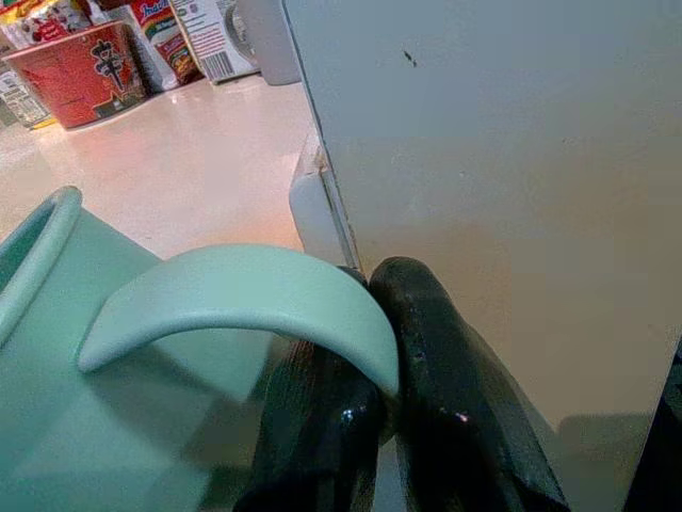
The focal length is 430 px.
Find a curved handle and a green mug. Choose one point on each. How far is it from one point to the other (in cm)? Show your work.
Curved handle: at (278, 290), depth ~ 6.2 cm
Green mug: at (150, 373), depth ~ 7.6 cm
Offset in the image plane ~ 3.0 cm
Depth offset = 7.6 - 6.2 = 1.4 cm
Straight-line distance = sqrt(offset in the image plane**2 + depth offset**2) = sqrt(3.0**2 + 1.4**2) = 3.3 cm
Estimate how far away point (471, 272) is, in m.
0.137
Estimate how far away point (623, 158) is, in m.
0.110
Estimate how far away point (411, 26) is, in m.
0.097
